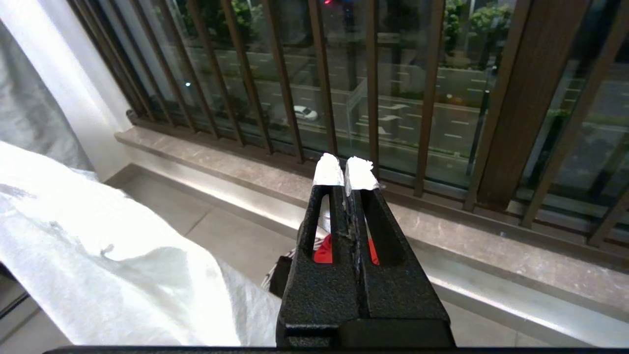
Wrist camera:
the stone ledge at (x=491, y=246) distance to camera: 0.682 m
3D distance between the stone ledge at (x=491, y=246) and point (x=405, y=189): 0.229 m
relative depth point (x=303, y=132) wrt point (x=302, y=64): 0.171 m
camera depth of point (x=527, y=85): 0.533 m
estimated depth of point (x=256, y=144): 1.139 m
viewer distance to point (x=466, y=273): 0.775 m
